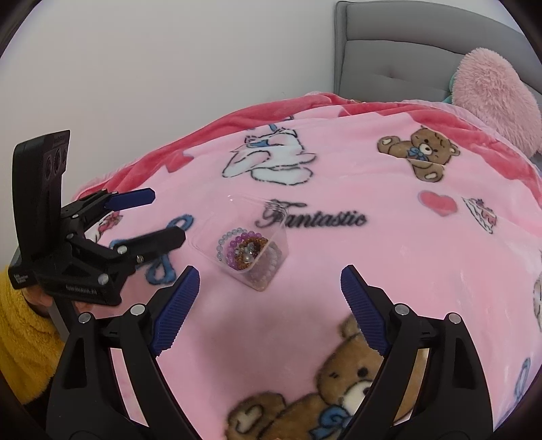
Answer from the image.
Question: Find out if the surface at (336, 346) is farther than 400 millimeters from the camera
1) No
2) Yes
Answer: 1

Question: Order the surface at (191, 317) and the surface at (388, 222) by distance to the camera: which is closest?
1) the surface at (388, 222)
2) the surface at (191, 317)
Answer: 2

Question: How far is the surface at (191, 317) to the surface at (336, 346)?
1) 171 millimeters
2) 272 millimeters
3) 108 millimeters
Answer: 1

